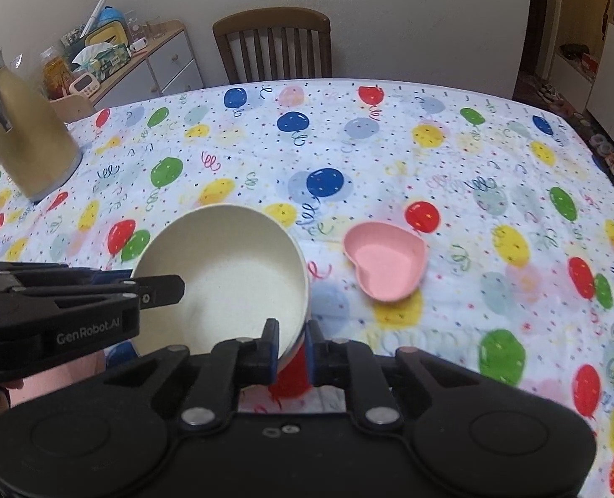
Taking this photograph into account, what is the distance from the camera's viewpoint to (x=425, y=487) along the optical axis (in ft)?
0.121

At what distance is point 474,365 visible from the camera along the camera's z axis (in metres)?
0.204

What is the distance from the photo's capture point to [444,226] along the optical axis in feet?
0.918

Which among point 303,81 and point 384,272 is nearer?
point 384,272

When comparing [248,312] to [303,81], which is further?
[303,81]

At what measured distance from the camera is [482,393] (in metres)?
0.059

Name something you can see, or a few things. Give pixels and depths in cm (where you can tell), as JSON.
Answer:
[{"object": "gold kettle", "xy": [26, 136]}, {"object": "wooden chair", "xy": [273, 44], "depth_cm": 94.5}, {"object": "pink heart-shaped dish", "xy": [387, 262], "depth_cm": 26.4}]

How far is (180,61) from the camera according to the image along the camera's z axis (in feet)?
3.004

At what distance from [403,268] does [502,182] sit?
181mm

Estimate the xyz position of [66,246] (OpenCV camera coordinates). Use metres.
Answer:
(-0.311, -0.004, 0.317)

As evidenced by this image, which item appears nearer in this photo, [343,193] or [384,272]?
[384,272]

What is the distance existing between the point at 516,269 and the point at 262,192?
268 millimetres

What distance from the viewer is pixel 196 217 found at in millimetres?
176

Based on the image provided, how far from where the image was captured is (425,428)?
50 millimetres

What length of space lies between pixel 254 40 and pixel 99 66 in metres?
0.567

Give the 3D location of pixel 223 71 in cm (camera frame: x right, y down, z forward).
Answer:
(-32.7, -71.2, 107.2)

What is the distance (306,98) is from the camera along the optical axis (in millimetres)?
433

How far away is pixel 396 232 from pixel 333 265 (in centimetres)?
6.3
